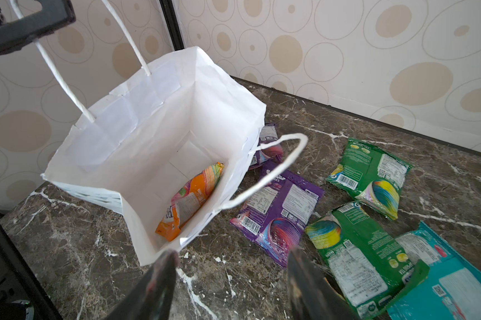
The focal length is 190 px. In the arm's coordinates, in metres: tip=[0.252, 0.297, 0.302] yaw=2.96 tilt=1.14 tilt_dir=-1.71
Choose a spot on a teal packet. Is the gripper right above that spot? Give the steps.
Teal packet: pixel (441, 303)
Spot straight below the gripper: (247, 294)
Offset right in the picture ≈ 0.277 m
Offset up in the picture ≈ -0.016 m
Picture right, in the arm's axes = (cos(yaw), sin(yaw)) = (cos(2.96), sin(2.96)) = (-0.984, 0.181)
Picture up, in the arm's axes = (-sin(yaw), cos(yaw)) = (-0.181, -0.984)
Move = offset right × picture right + offset up × picture up = 0.277 × (-0.984, 0.181) + (-0.016) × (-0.181, -0.984) = (-0.270, 0.066) m
Goal = tip + move = (0.252, 0.297) + (-0.270, 0.066) = (-0.018, 0.363) m
Length of the move = √((-0.270)² + 0.066²) = 0.278 m
Lined up (within 0.02 m)? 0.278 ≥ 0.02, so no
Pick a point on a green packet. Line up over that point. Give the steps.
Green packet: pixel (369, 172)
Spot straight below the gripper: (247, 294)
Offset right in the picture ≈ 0.270 m
Offset up in the picture ≈ 0.190 m
Picture right, in the arm's axes = (cos(yaw), sin(yaw)) = (cos(2.96), sin(2.96)) = (-0.984, 0.181)
Picture up, in the arm's axes = (-sin(yaw), cos(yaw)) = (-0.181, -0.984)
Move = offset right × picture right + offset up × picture up = 0.270 × (-0.984, 0.181) + 0.190 × (-0.181, -0.984) = (-0.300, -0.138) m
Goal = tip + move = (0.252, 0.297) + (-0.300, -0.138) = (-0.048, 0.159) m
Length of the move = √((-0.300)² + (-0.138)²) = 0.330 m
Lined up to begin with (within 0.02 m)? 0.330 ≥ 0.02, so no
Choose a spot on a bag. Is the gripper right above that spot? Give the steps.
Bag: pixel (180, 120)
Spot straight below the gripper: (247, 294)
Offset right in the picture ≈ -0.089 m
Offset up in the picture ≈ 0.209 m
Picture right, in the arm's axes = (cos(yaw), sin(yaw)) = (cos(2.96), sin(2.96)) = (-0.984, 0.181)
Picture up, in the arm's axes = (-sin(yaw), cos(yaw)) = (-0.181, -0.984)
Move = offset right × picture right + offset up × picture up = -0.089 × (-0.984, 0.181) + 0.209 × (-0.181, -0.984) = (0.050, -0.222) m
Goal = tip + move = (0.252, 0.297) + (0.050, -0.222) = (0.302, 0.075) m
Length of the move = √(0.050² + (-0.222)²) = 0.228 m
Lined up (within 0.02 m)? 0.228 ≥ 0.02, so no
